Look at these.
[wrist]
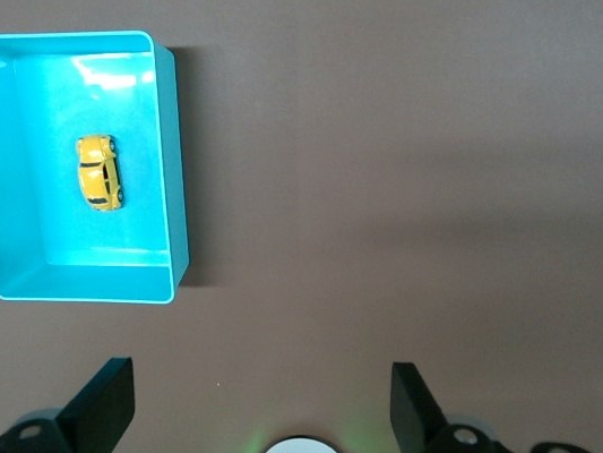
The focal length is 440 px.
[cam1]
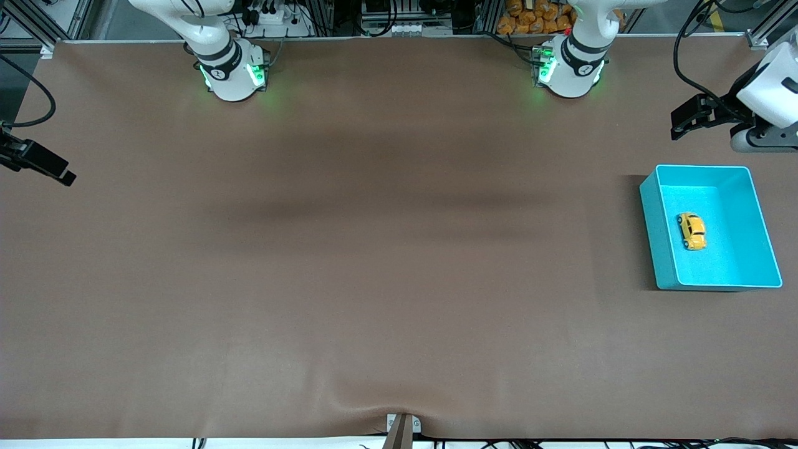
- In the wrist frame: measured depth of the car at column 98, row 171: 57.6 centimeters.
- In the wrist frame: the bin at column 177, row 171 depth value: 57.4 centimeters.
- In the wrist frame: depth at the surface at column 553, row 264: 62.2 centimeters.
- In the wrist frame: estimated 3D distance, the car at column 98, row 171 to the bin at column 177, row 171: 10.6 centimeters.
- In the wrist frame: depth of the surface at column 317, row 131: 58.2 centimeters.
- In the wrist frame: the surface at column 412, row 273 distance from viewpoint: 63.3 centimeters.
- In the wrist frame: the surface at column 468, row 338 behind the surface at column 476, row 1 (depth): 12.9 centimeters.
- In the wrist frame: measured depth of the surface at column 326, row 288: 64.5 centimeters.
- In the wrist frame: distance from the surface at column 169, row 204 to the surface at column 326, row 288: 25.5 centimeters.
